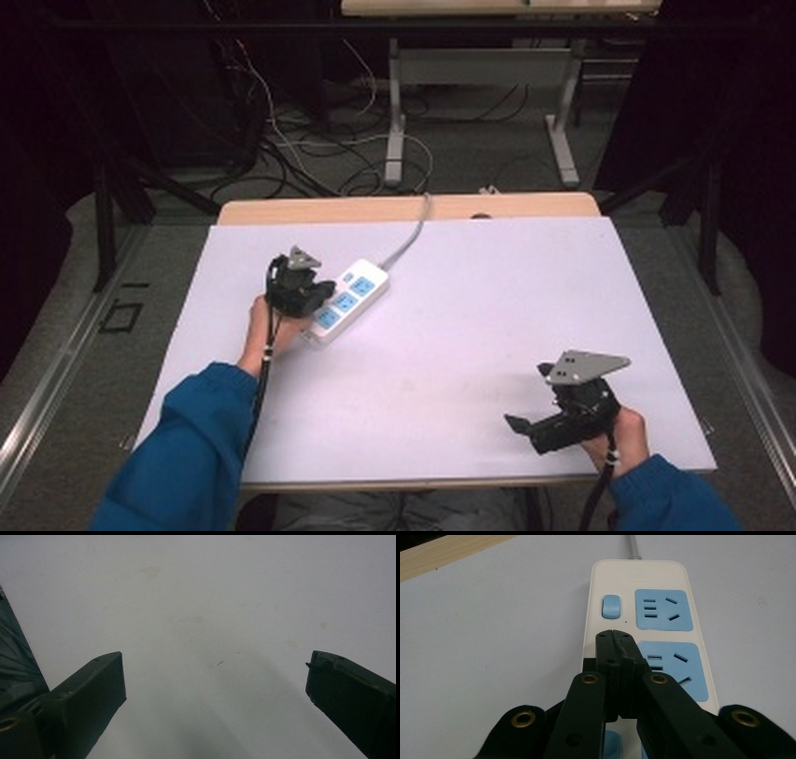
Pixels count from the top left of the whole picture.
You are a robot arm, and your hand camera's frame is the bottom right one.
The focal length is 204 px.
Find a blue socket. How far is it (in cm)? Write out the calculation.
Position in the image: (663, 609)
Opposite edges: (635, 610), (689, 610)
Span in the image = 689 - 635 = 54 px
Real span ≈ 3.4 cm
Depth = focal length · real span / span in the image = 204 · 3.4 / 54 = 12.8 cm
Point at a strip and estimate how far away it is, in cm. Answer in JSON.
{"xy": [643, 577], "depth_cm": 14.6}
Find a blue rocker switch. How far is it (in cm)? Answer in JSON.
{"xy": [610, 606], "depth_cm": 13.0}
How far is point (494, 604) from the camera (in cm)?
17.6
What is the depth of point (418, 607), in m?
0.177
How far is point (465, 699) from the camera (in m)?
0.134
